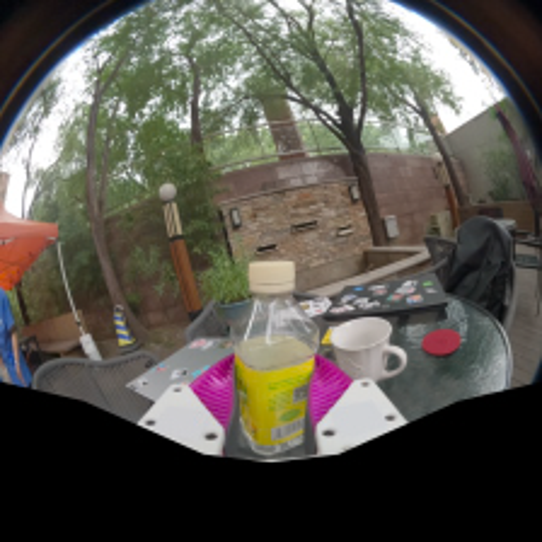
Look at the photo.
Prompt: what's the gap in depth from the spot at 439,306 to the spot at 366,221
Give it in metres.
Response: Approximately 3.17 m.

